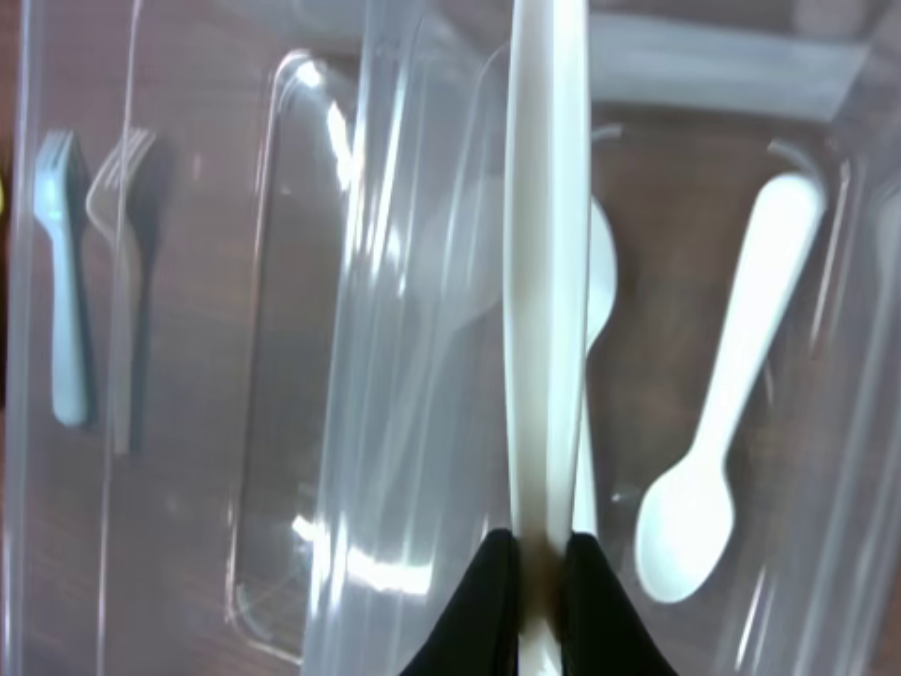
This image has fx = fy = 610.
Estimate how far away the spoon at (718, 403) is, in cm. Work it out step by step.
Actual size ≈ 16.9 cm
Edges: (662, 602), (783, 176)
Apparent size = √((783 − 662)² + (602 − 176)²) = 443 px
Depth = focal length × actual size / apparent size = 610 × 16.9 / 443 = 23.3 cm
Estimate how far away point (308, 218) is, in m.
0.276
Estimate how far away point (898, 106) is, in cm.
20.5
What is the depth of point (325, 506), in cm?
28.6
